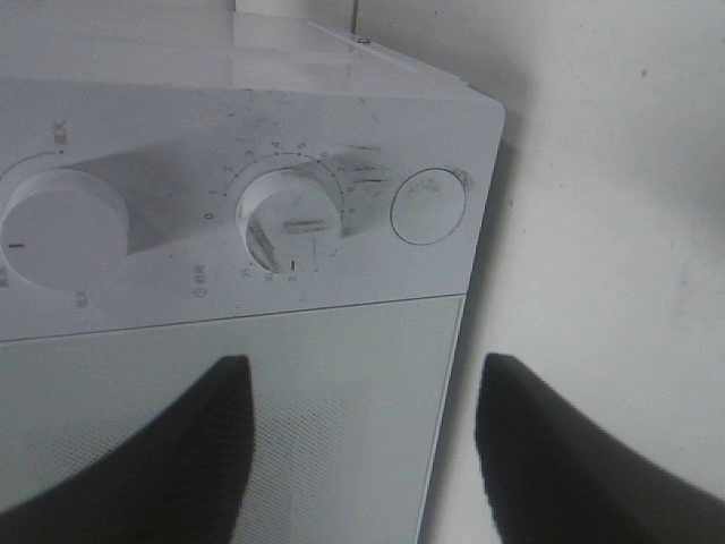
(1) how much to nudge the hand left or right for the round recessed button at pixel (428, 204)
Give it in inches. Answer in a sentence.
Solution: The lateral offset of the round recessed button at pixel (428, 204) from the gripper fingertips is 1.2 inches to the right.
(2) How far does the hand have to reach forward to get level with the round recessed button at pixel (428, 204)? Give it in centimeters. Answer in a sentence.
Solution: The along-axis distance from the fingertips to the round recessed button at pixel (428, 204) works out to 13.0 centimeters.
